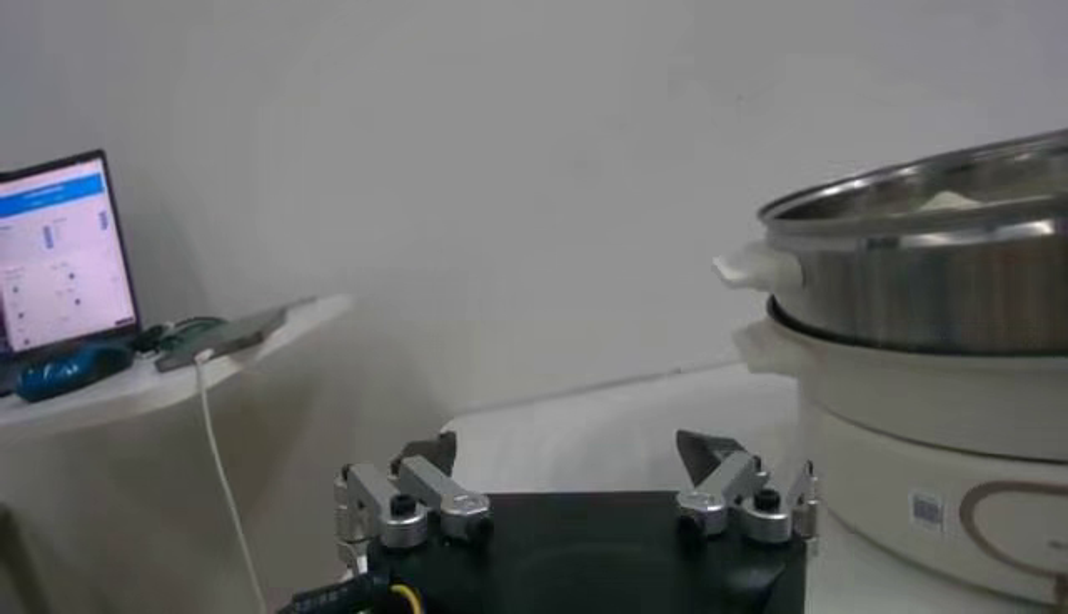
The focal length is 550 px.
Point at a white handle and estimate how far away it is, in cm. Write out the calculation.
Pixel: (761, 269)
Edges: (715, 267), (800, 267)
Apparent size = 800 - 715 = 85 px
Physical size: about 5.5 cm
Depth = focal length * physical size / apparent size = 550 * 5.5 / 85 = 35.6 cm
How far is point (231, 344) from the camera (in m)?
0.434
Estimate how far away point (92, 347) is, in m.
0.468
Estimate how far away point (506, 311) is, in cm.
74.4
